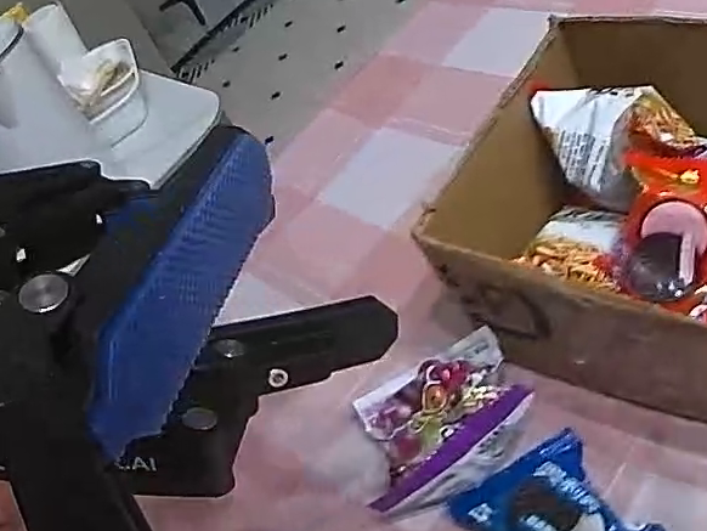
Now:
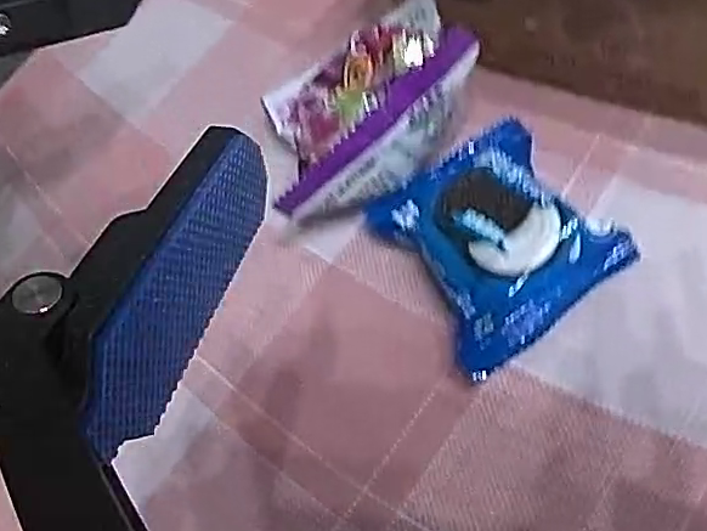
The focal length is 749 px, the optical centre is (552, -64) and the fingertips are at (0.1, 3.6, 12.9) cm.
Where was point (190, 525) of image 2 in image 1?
out of view
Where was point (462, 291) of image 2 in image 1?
out of view
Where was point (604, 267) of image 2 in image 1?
out of view
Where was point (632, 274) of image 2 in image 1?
out of view
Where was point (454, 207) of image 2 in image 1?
[520, 512]
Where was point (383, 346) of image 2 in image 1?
out of view
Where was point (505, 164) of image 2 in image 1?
[560, 476]
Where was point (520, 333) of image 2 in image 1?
out of view
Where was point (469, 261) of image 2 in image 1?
out of view
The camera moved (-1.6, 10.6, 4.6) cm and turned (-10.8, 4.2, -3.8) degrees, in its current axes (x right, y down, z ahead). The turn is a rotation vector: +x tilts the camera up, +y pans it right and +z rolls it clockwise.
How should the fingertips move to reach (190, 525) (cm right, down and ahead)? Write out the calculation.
In image 1: out of view, so can't triangulate
Depth: about 19.6 cm
Right of the camera: about -14.1 cm
Down from the camera: about 22.9 cm
From the fingertips = (right, down, depth) - fingertips = (-14.1, 22.9, 19.6) - (0.1, 3.6, 12.9) = (-14.2, 19.3, 6.7) cm
Would closing now pinch that exact spot? no
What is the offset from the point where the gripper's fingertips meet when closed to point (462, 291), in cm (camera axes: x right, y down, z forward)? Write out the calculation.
In image 1: out of view, so can't triangulate
Depth: about 25.5 cm
Right of the camera: about -3.4 cm
Down from the camera: about 13.2 cm
From the fingertips = (right, down, depth) - fingertips = (-3.4, 13.2, 25.5) - (0.1, 3.6, 12.9) = (-3.5, 9.6, 12.6) cm
Would closing now pinch that exact spot? no
